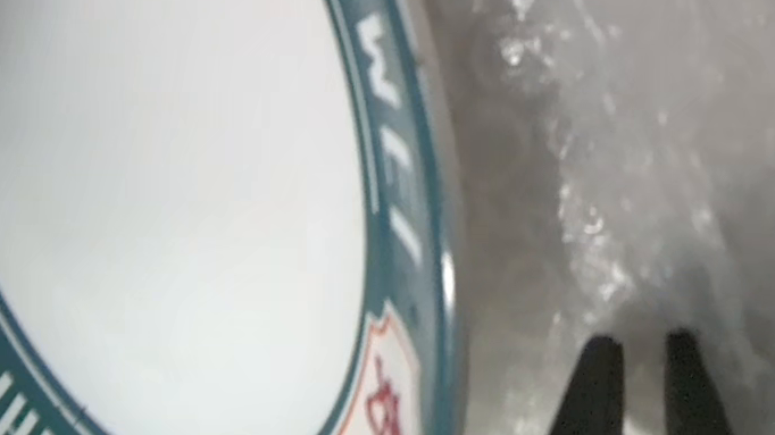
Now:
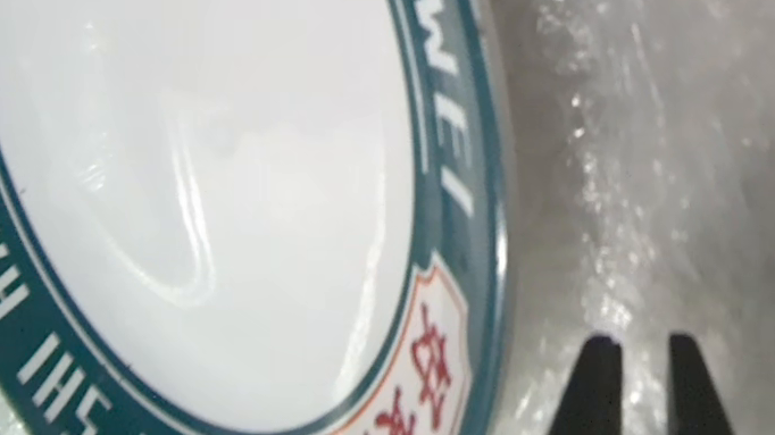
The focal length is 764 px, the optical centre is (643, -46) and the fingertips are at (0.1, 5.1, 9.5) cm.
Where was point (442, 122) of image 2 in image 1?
[389, 159]
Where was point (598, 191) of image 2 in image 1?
[566, 218]
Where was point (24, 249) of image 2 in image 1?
out of view
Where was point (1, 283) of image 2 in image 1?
out of view
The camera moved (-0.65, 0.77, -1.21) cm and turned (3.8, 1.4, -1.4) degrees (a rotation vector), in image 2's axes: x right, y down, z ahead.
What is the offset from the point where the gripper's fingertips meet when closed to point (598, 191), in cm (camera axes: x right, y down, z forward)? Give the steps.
In image 1: (566, 218)
Lens distortion: small
Corrected for the turn = (566, 218) rotated by (-3.8, -1.4, 1.4) degrees = (538, 275)
Shift in y = 275 - 191 = 84 px
Pixels from centre = 275 - (-46) = 321 px
Depth = (focal length * move down - pixels from centre * move ahead) / shift = (764 * 0.77 - 321 * (-1.21)) / 84 = (588.28 - (-388.41)) / 84 = 976.69 / 84 = 11.6 cm
Right of the camera ~ -0.7 cm
Down from the camera ~ 3.4 cm
Offset = (right, down, depth) - fingertips = (-0.7, 3.4, 11.6) - (0.1, 5.1, 9.5) = (-0.8, -1.7, 2.1) cm
Between the fingers? no
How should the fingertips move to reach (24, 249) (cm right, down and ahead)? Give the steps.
In image 1: out of view, so can't triangulate
Depth ~ 17.4 cm
Right of the camera ~ -14.1 cm
Down from the camera ~ 6.3 cm
Offset = (right, down, depth) - fingertips = (-14.1, 6.3, 17.4) - (0.1, 5.1, 9.5) = (-14.2, 1.2, 7.9) cm
Between the fingers? no
